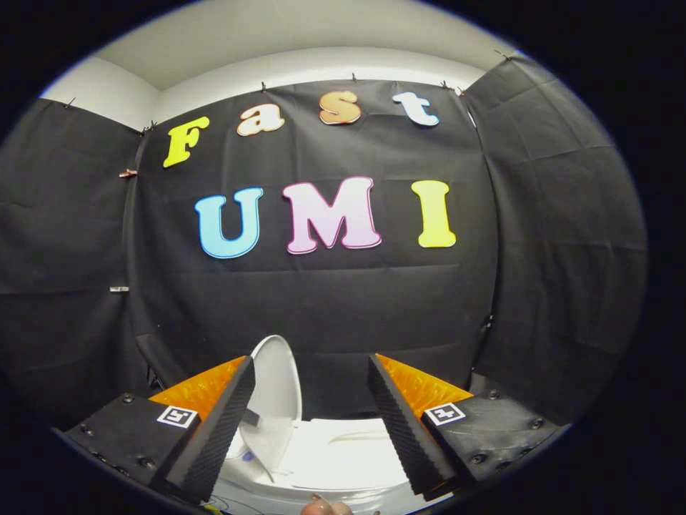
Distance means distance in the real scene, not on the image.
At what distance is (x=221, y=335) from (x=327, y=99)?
1.355m

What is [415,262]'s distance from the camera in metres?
0.847

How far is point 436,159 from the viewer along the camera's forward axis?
2.825ft

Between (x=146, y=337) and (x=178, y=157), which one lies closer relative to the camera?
(x=146, y=337)

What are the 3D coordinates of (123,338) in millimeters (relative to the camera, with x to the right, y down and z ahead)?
(-1108, 474, 726)

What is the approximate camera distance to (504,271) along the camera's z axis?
827 mm

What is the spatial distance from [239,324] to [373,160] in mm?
940

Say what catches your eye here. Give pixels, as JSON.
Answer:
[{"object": "pale wall", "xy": [306, 64]}]

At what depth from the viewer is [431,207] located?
0.854m

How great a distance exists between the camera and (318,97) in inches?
34.93

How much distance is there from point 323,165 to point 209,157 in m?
0.566

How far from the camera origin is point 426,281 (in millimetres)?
846

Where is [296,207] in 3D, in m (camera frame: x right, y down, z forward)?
(-0.175, -0.220, 0.867)

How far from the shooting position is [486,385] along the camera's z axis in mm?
801

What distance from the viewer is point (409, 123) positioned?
870mm

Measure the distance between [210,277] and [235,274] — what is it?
12.4 cm
